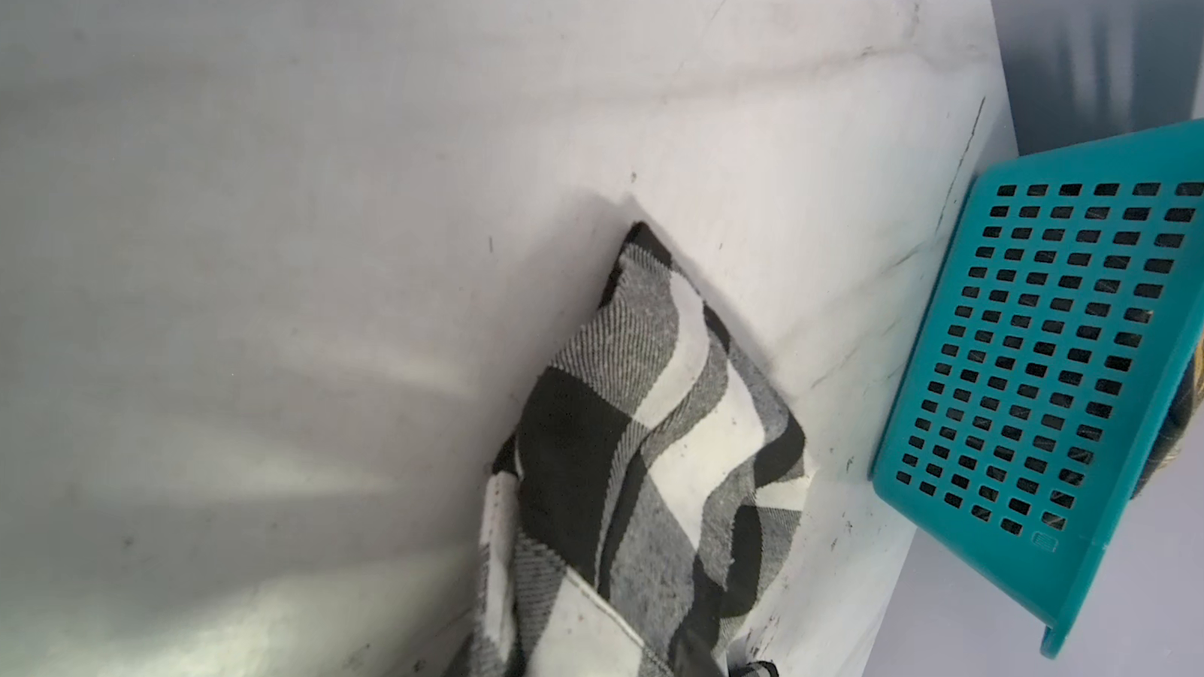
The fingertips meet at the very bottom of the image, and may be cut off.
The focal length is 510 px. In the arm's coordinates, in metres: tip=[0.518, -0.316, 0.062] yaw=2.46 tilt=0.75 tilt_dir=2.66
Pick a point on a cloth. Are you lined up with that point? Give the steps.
Cloth: at (649, 481)
Spot straight below the gripper: (481, 566)
Error right in the image ≈ 0.032 m
Error up in the image ≈ 0.019 m
Image right, in the arm's axes = (cos(yaw), sin(yaw)) = (cos(2.46), sin(2.46)) = (-0.777, 0.630)
Image up, in the arm's axes = (-sin(yaw), cos(yaw)) = (-0.630, -0.777)
Move = error right · image right + error up · image up = 0.032 · (-0.777, 0.630) + 0.019 · (-0.630, -0.777) = (-0.037, 0.005) m
New position = tip + move = (0.518, -0.316) + (-0.037, 0.005) = (0.481, -0.311) m
Distance to move = √((-0.037)² + 0.005²) = 0.037 m
Lined up (within 0.02 m)? 0.037 ≥ 0.02, so no
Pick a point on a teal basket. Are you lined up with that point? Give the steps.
Teal basket: at (1100, 230)
Spot straight below the gripper: (481, 566)
Error right in the image ≈ 0.295 m
Error up in the image ≈ 0.064 m
Image right, in the arm's axes = (cos(yaw), sin(yaw)) = (cos(2.46), sin(2.46)) = (-0.777, 0.630)
Image up, in the arm's axes = (-sin(yaw), cos(yaw)) = (-0.630, -0.777)
Move = error right · image right + error up · image up = 0.295 · (-0.777, 0.630) + 0.064 · (-0.630, -0.777) = (-0.270, 0.136) m
New position = tip + move = (0.518, -0.316) + (-0.270, 0.136) = (0.248, -0.180) m
Distance to move = √((-0.270)² + 0.136²) = 0.302 m
Lined up (within 0.02 m)? 0.302 ≥ 0.02, so no
